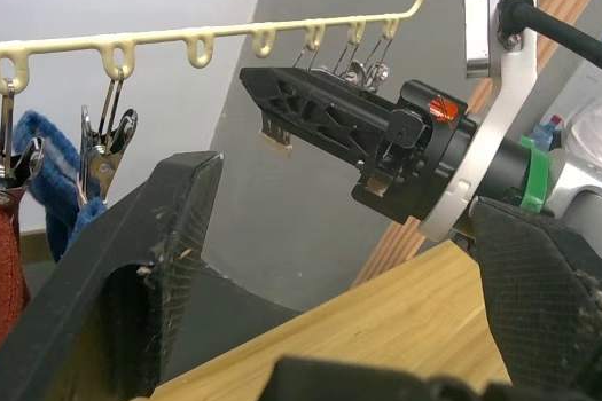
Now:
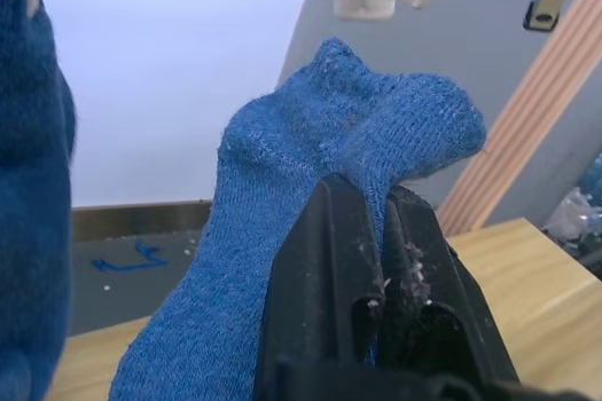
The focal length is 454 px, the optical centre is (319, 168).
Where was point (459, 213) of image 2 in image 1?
[396, 244]
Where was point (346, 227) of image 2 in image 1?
on the gripper
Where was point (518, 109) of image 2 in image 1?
hidden
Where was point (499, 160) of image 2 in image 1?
hidden
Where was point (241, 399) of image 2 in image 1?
out of view
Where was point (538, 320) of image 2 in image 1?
[462, 333]
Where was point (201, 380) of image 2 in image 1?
out of view
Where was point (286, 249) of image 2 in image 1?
on the gripper
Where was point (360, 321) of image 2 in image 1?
on the gripper
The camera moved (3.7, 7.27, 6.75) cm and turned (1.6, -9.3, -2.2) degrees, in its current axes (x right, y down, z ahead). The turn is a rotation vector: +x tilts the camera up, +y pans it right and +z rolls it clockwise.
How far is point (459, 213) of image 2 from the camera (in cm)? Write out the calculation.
Same point in image 1: (396, 244)
Lens distortion: small
Without the rotation = (396, 244) rotated by (-1.6, 9.3, 2.2) degrees = (472, 265)
Shift in y = 265 - 213 = 52 px
Pixels from centre = 265 - 168 = 97 px
Depth = (focal length * move down - pixels from centre * move ahead) / shift = (454 * 7.27 - 97 * 6.75) / 52 = (3300.58 - 654.75) / 52 = 2645.83 / 52 = 50.9 cm
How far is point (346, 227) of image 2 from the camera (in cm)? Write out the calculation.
Same point in image 1: it moves with the camera, so can't triangulate
Estimated depth ~ 7.4 cm
